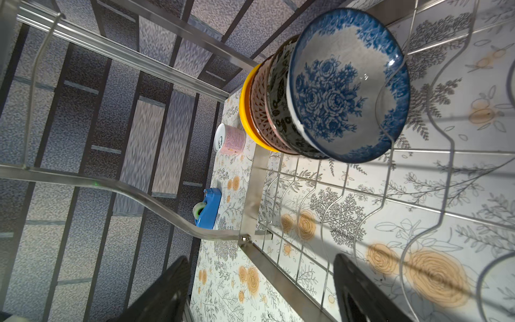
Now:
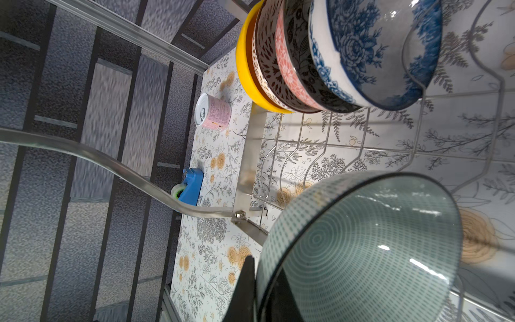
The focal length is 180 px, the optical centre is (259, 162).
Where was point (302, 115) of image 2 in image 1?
hidden
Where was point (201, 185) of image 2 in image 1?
[219, 204]
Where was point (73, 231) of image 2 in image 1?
[113, 241]
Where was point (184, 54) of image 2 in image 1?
[208, 86]
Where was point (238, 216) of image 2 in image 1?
[244, 239]
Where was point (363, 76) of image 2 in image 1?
[345, 124]
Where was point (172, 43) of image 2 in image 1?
[198, 78]
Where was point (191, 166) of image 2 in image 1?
[212, 185]
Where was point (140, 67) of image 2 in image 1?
[172, 100]
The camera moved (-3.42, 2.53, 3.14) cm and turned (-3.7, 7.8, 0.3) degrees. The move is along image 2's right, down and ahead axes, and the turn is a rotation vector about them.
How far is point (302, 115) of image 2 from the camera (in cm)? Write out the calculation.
Same point in image 1: hidden, so can't triangulate
Estimated depth ≈ 27.8 cm
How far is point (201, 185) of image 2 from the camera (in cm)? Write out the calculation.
Same point in image 1: (219, 204)
Lens distortion: small
With the camera's turn undone = (219, 204) rotated by (3.7, -7.8, -0.3) degrees = (193, 194)
Disparity in y = 194 - 185 = 9 px, too small to triangulate
Estimated depth ≈ 51.9 cm
